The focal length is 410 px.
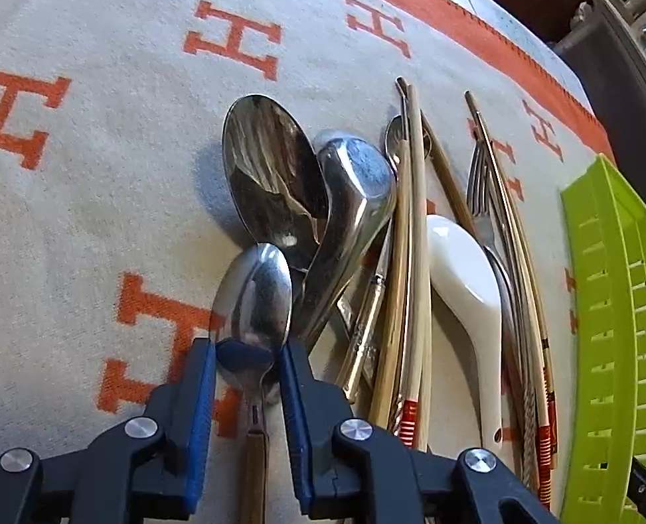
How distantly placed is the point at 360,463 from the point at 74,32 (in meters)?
0.192

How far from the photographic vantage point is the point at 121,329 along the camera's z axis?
0.115 metres

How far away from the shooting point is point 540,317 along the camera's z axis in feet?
0.693

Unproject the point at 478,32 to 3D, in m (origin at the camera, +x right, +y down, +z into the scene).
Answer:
(0.152, -0.203, 0.313)

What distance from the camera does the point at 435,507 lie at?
7.2 centimetres

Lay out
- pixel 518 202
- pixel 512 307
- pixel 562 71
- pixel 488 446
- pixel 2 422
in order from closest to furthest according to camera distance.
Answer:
pixel 2 422 < pixel 488 446 < pixel 512 307 < pixel 518 202 < pixel 562 71

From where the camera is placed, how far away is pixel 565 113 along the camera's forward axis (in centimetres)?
35.6

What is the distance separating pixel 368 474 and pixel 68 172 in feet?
0.428

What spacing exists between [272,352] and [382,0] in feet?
0.852

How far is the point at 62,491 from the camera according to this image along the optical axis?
0.183 feet

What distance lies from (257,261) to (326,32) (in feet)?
0.509

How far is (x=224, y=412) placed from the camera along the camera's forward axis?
124 mm

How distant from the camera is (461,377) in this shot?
17.6 centimetres

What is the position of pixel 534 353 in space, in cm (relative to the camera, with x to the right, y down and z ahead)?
(11.9, 4.9, 20.0)

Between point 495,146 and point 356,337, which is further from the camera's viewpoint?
point 495,146

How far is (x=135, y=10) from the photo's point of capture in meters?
0.152

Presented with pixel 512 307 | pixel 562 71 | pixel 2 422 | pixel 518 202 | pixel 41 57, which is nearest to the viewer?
pixel 2 422

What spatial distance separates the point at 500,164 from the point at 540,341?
0.108 m

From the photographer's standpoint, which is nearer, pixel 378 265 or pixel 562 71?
pixel 378 265

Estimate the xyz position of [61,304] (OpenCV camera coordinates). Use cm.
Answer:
(-8.0, 1.4, 10.7)

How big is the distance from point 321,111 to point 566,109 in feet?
1.103

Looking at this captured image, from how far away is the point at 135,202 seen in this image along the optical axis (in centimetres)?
12.9
